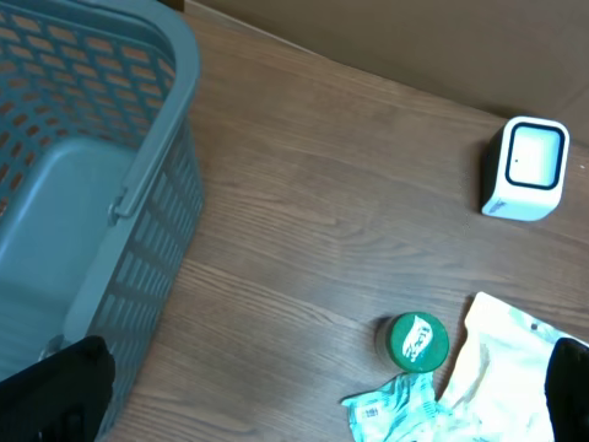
Input: Please compare the point at (91, 302) and the point at (125, 129) and say which is nearer to the camera. Return JSON.
Output: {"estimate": "point at (91, 302)"}
Input: What depth would a depth sensor at the camera report for the point at (581, 393)? Answer in inches. Return JSON.
Output: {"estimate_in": 3}
Input: The point at (69, 103) — depth? Answer in inches. Return JSON.
Output: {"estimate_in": 19}
Input: Is the point at (274, 285) less than 10 inches out from the lens? Return JSON.
Output: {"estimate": false}
Input: i need the depth for the point at (230, 242)
Answer in inches. Return JSON.
Output: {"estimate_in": 22}
